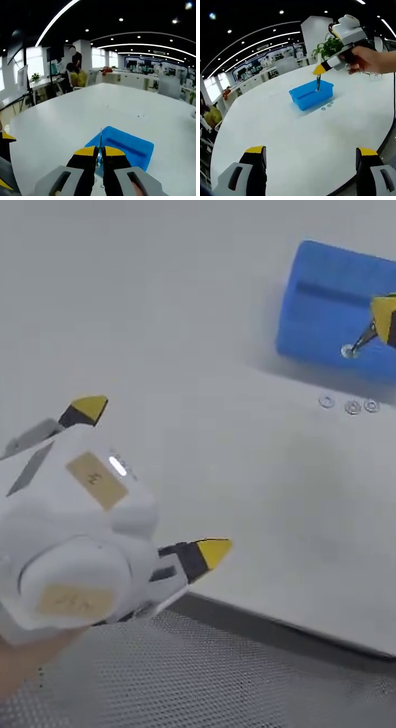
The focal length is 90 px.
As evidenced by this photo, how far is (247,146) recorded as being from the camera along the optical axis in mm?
239

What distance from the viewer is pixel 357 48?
13.1 cm

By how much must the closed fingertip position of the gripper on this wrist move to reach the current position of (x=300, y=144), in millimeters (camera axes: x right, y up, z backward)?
(-16, -52, -98)

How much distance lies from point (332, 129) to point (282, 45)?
16.891 ft

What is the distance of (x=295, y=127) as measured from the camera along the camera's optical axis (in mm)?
263

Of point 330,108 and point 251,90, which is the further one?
point 251,90

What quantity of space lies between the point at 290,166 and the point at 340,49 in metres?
0.725

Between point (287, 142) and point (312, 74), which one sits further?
point (312, 74)

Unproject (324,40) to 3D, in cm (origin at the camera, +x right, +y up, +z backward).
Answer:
(80.3, 199.5, -234.8)

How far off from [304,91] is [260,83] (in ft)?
7.811

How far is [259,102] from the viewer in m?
0.537

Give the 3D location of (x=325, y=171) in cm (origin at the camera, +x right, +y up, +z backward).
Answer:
(5.0, -15.3, -12.3)

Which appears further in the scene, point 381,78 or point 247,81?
point 247,81

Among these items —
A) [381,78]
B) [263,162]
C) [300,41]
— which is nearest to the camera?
[263,162]

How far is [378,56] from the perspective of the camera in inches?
4.17

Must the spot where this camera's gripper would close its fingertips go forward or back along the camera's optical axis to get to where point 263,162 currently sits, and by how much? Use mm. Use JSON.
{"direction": "back", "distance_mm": 39}

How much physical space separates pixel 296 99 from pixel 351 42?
0.805 feet

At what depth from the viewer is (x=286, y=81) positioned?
28.84 inches

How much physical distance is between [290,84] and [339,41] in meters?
0.534

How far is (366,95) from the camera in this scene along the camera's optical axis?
0.290m

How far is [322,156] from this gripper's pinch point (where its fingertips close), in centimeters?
8.6

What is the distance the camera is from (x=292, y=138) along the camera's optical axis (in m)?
0.229

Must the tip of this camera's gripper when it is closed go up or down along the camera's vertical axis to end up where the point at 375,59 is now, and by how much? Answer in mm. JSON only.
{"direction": "up", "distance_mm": 159}

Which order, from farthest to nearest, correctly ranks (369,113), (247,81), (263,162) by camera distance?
1. (247,81)
2. (369,113)
3. (263,162)

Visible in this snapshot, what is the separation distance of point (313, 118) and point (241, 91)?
2.741 meters

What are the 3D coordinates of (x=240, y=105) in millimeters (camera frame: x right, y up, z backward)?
(-515, -51, -635)

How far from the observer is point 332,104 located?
0.306 m
